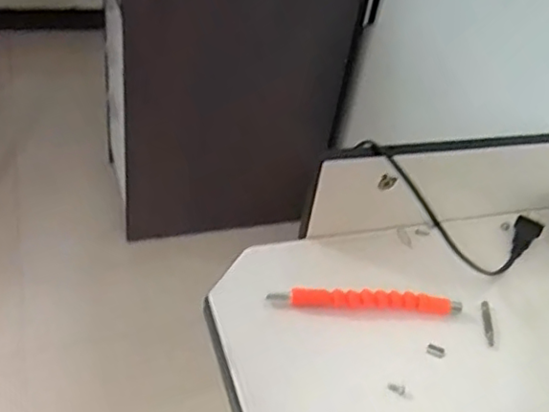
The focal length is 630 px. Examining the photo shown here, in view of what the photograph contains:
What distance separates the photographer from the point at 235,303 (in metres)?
0.526

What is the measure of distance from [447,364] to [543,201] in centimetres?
25.8

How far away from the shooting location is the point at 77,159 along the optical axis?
1907 mm

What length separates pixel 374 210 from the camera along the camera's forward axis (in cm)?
59.9

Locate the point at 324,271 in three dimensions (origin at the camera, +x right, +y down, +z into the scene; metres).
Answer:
(0.045, 0.060, 0.571)

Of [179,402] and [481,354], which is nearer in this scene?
[481,354]

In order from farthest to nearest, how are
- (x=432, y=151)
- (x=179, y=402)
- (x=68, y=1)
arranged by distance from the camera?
1. (x=68, y=1)
2. (x=179, y=402)
3. (x=432, y=151)

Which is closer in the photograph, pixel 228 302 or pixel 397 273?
pixel 228 302

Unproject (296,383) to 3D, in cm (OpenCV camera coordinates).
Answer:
(1.7, 13.8, 49.0)

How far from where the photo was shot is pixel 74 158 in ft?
6.263

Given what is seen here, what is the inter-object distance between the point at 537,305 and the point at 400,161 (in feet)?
0.592

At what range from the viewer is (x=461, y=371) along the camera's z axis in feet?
1.647

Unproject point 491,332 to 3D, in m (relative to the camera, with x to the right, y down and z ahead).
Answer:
(0.184, 0.108, 0.533)

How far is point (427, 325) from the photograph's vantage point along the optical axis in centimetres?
53.1

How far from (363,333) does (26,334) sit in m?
1.198

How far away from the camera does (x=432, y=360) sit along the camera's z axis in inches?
20.07

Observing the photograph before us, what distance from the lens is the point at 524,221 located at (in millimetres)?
639

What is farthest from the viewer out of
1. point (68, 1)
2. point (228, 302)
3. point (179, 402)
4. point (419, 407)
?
point (68, 1)

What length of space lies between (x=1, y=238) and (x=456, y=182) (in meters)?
1.322

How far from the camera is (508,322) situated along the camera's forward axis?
21.48 inches

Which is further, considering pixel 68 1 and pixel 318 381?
pixel 68 1

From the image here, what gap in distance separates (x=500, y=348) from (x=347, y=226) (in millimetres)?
175

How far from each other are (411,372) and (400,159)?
18.9cm
